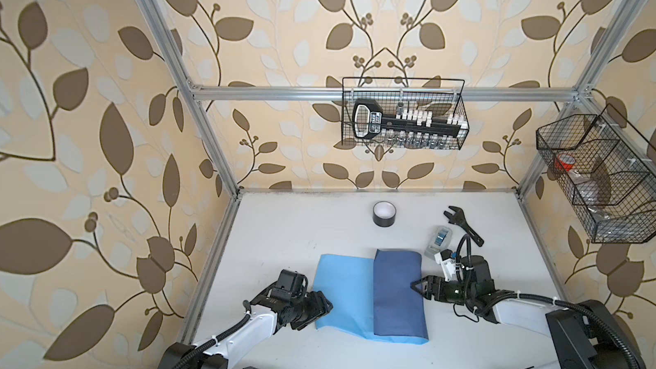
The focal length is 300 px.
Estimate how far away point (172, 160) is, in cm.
89.0
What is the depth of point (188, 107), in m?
0.954
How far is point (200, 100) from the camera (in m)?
0.956
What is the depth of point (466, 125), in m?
0.840
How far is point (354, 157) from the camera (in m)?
1.138
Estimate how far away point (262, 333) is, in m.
0.578
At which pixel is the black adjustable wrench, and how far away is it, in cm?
(456, 215), 113.1 cm
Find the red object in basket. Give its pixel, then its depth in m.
(564, 162), 0.814 m
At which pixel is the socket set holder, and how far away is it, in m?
(405, 128), 0.872 m
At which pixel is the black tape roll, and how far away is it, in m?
(384, 212), 1.146 m
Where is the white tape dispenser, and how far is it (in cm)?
(441, 238), 102.1 cm
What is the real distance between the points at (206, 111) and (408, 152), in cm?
70.9
